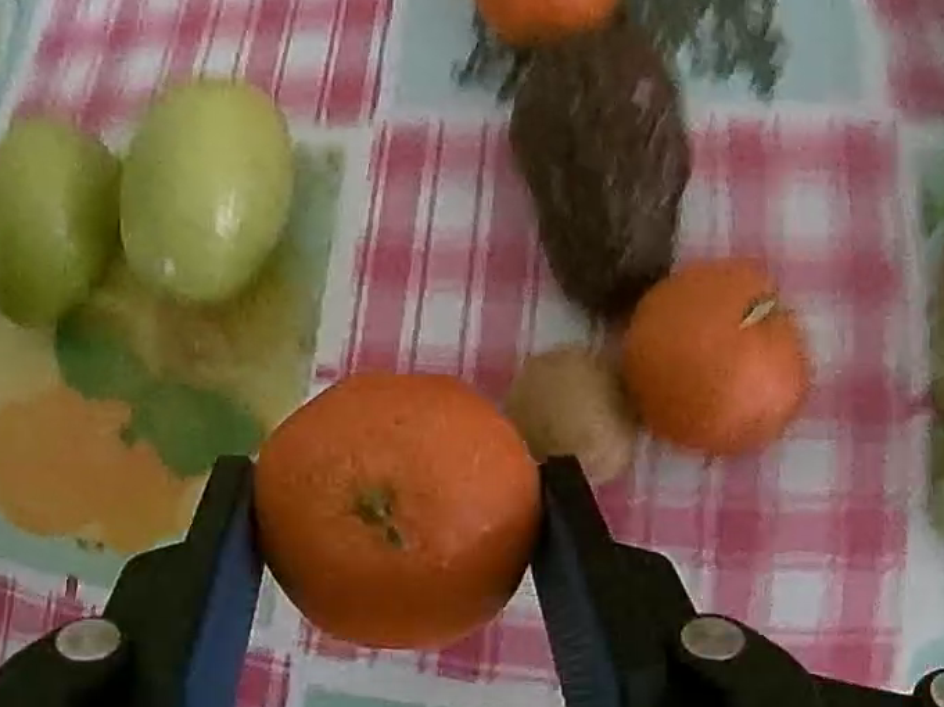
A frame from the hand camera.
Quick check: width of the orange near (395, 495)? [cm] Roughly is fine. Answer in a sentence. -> The real-world width of the orange near (395, 495) is close to 4 centimetres.
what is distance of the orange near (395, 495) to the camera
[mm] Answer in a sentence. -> In this image, the depth of the orange near (395, 495) is roughly 100 millimetres.
